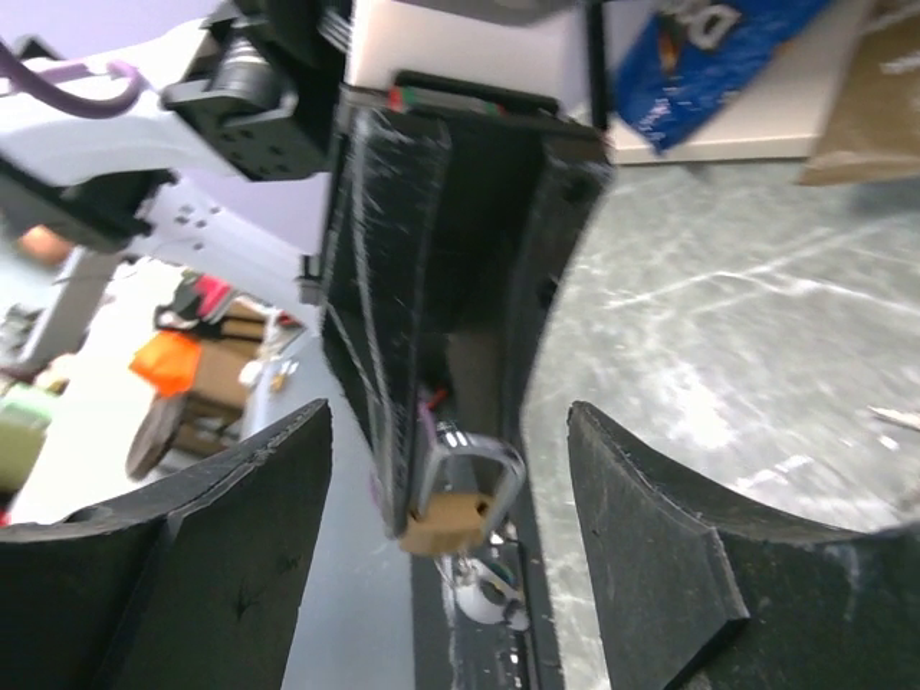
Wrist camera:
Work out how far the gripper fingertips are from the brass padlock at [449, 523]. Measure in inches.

My estimate: 1.9 inches.

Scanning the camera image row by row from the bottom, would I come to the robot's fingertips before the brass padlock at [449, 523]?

No.

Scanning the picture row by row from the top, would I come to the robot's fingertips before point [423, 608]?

Yes.

